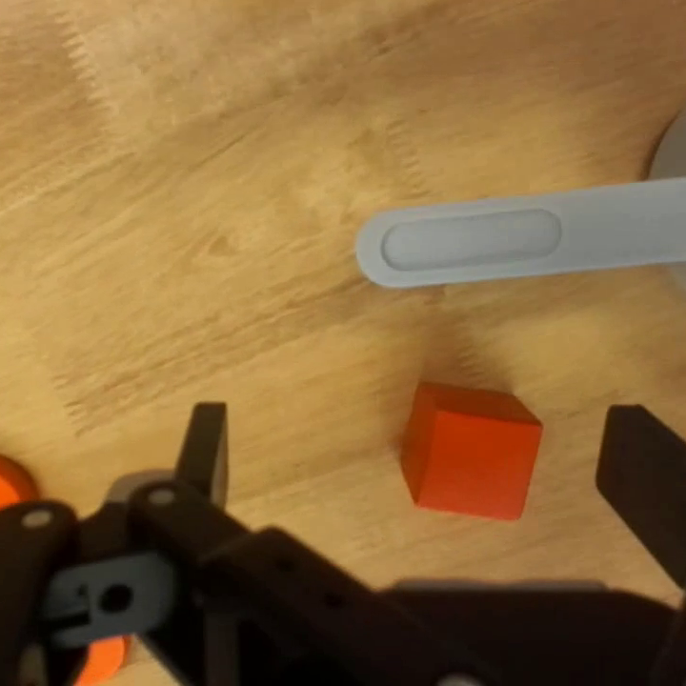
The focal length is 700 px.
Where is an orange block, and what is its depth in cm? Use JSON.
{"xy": [472, 441], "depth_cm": 20.5}
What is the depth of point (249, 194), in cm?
21.6
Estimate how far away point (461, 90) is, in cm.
20.8
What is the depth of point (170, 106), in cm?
21.0
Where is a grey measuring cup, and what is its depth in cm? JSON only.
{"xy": [662, 220], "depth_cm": 15.8}
